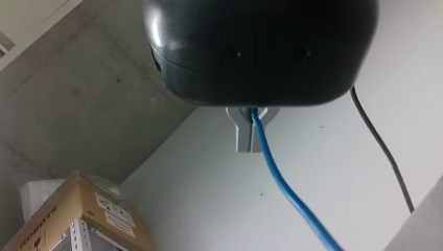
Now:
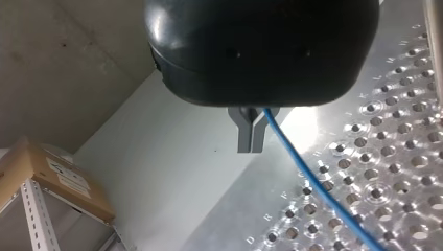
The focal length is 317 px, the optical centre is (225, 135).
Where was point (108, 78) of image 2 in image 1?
[157, 111]
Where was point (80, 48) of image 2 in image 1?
[133, 83]
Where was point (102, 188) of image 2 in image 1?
[146, 224]
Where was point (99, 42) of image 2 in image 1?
[151, 77]
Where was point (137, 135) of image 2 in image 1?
[182, 170]
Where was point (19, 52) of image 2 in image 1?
[77, 87]
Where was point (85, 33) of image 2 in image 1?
[138, 69]
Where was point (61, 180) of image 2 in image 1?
[107, 218]
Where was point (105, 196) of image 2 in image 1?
[148, 232]
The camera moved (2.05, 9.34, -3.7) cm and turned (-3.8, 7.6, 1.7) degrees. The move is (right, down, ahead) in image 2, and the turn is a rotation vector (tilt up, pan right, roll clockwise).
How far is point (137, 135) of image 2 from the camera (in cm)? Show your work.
Match in image 1: (182, 170)
Lens distortion: small
Without the rotation = (182, 170) rotated by (3.8, -7.6, -1.7) degrees = (139, 151)
Shift in y = 151 - 135 = 16 px
Pixels from centre = 151 - 135 = 16 px
Depth = (focal length * move down - pixels from centre * move ahead) / shift = (317 * 9.34 - 16 * (-3.7)) / 16 = (2960.78 - (-59.2)) / 16 = 3019.98 / 16 = 188.7 cm
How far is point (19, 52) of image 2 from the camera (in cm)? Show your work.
Match in image 1: (77, 87)
Lens distortion: small
Without the rotation = (77, 87) rotated by (3.8, -7.6, -1.7) degrees = (18, 66)
Shift in y = 66 - 52 = 14 px
Pixels from centre = 66 - 135 = -69 px
Depth = (focal length * move down - pixels from centre * move ahead) / shift = (317 * 9.34 - (-69) * (-3.7)) / 14 = (2960.78 - 255.3) / 14 = 2705.48 / 14 = 193.2 cm
